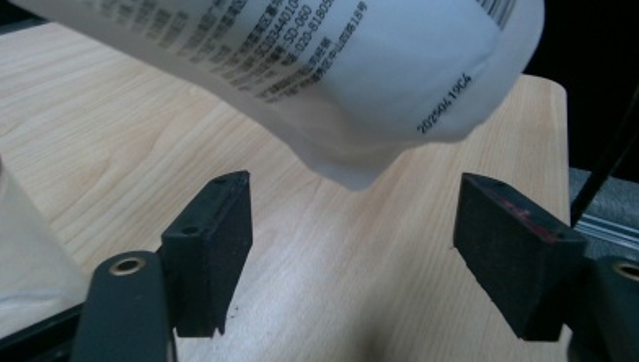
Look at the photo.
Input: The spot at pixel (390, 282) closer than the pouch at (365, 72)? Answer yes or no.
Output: No
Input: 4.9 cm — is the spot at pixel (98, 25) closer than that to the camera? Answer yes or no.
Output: No
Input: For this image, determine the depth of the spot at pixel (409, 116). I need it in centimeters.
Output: 9.2
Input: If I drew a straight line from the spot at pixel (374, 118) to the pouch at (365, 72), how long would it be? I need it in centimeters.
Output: 1.3
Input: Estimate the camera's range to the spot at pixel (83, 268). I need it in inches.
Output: 6.4
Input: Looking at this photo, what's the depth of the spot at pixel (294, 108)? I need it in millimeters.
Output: 94
